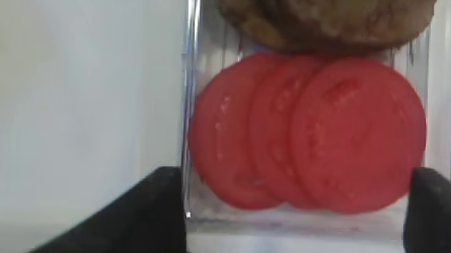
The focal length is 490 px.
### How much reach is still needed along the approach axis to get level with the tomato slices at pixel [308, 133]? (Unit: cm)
That'd be 12.4 centimetres.

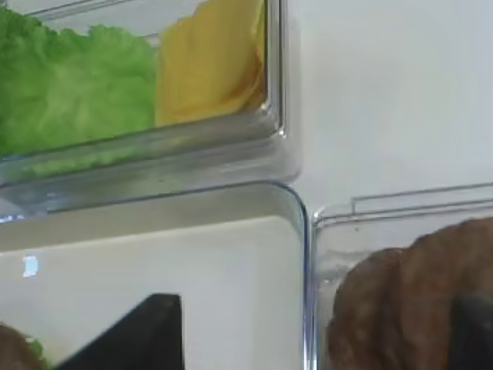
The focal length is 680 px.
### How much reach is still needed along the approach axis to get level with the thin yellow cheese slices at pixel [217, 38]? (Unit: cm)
That'd be 30.6 centimetres.

